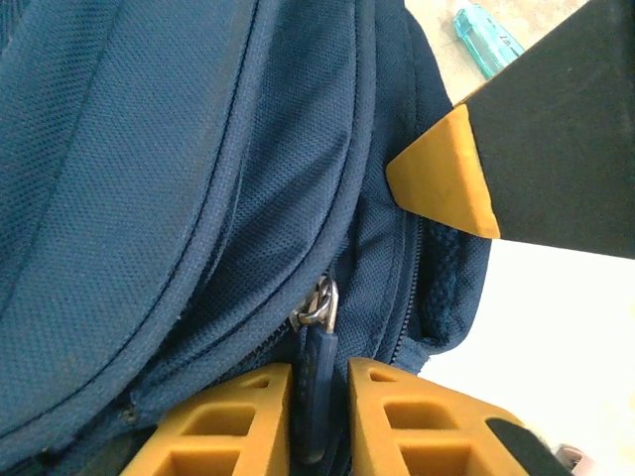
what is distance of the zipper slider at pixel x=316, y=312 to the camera 8.6 cm
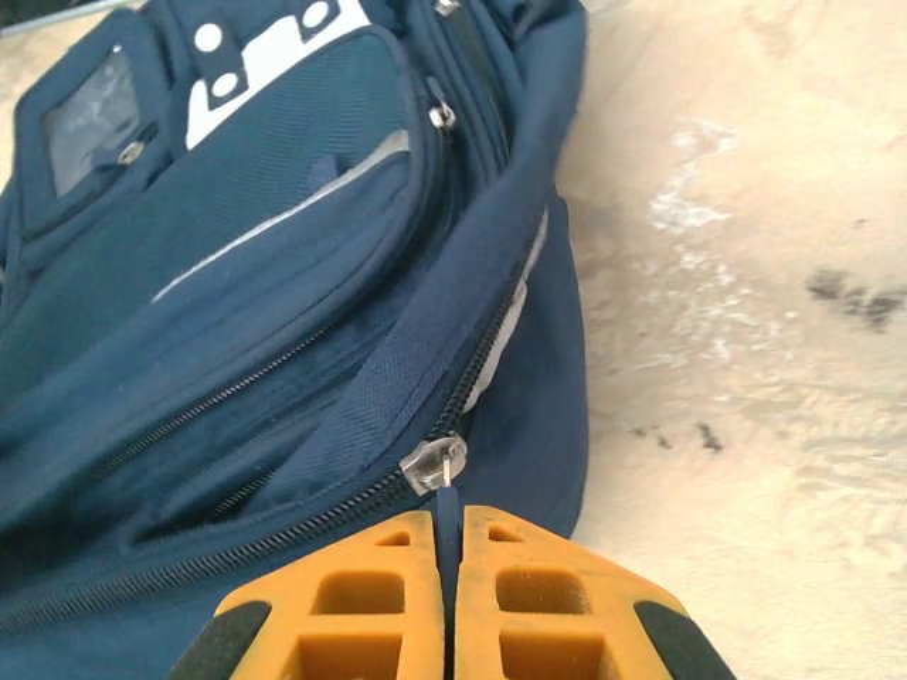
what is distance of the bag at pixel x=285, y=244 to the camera 15.7 cm
